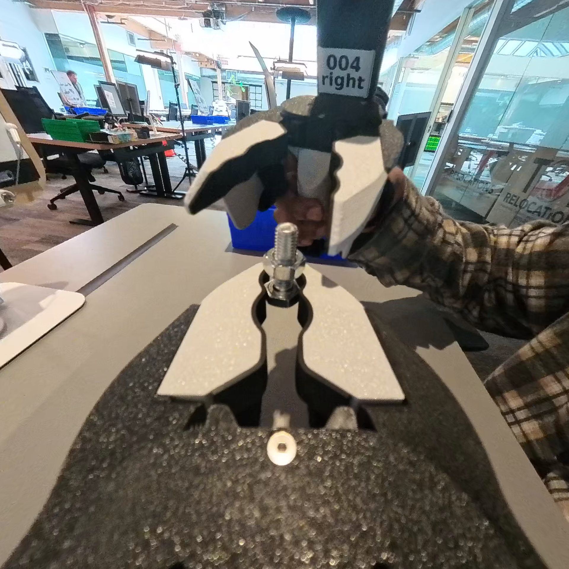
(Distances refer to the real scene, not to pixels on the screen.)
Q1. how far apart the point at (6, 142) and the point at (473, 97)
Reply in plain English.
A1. That's roughly 434.3 cm.

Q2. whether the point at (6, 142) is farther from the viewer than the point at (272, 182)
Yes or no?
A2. Yes.

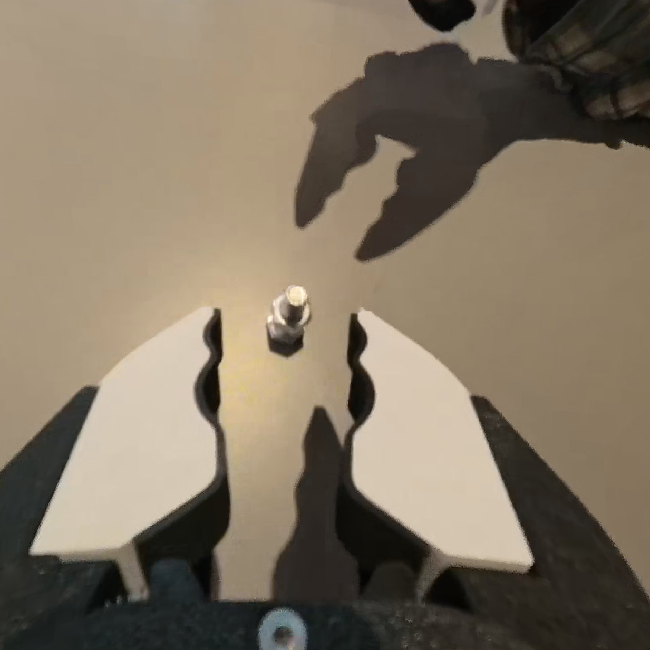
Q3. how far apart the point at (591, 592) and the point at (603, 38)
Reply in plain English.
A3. That's roughly 30.9 cm.

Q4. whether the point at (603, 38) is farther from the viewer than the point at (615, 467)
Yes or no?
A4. Yes.

